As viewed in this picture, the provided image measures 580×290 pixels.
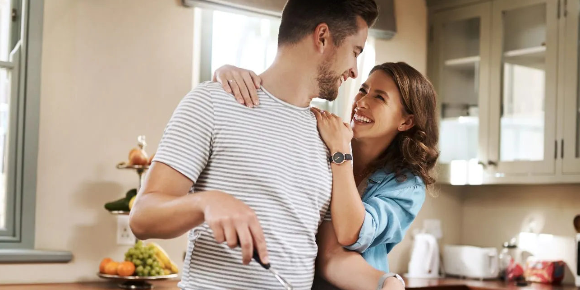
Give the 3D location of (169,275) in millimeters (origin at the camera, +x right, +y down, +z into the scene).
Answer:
(-465, 507, 3088)

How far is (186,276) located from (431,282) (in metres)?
2.40

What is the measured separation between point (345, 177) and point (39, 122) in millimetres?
1952

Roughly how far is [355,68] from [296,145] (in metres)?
0.25

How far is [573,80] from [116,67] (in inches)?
83.1

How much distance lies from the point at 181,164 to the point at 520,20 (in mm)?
2971

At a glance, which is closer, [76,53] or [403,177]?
[403,177]

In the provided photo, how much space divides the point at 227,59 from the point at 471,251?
1612 millimetres

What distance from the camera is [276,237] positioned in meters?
1.58

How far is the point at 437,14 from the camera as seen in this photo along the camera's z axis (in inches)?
175

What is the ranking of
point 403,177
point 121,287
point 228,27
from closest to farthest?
point 403,177 < point 121,287 < point 228,27

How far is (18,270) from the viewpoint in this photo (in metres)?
3.14

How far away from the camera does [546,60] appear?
12.6 ft

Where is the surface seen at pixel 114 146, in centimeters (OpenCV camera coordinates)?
(-75, 1, 341)

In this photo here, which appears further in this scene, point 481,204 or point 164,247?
point 481,204

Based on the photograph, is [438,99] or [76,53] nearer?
[76,53]

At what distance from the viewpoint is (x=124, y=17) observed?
3448mm

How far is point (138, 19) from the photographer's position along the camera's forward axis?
349cm

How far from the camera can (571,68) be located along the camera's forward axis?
371 cm

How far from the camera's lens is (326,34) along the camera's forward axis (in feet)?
5.61

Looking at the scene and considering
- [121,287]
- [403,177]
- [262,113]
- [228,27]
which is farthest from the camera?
[228,27]

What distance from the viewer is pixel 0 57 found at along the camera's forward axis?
333cm

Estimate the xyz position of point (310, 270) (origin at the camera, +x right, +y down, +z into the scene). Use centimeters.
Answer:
(4, 26, 166)
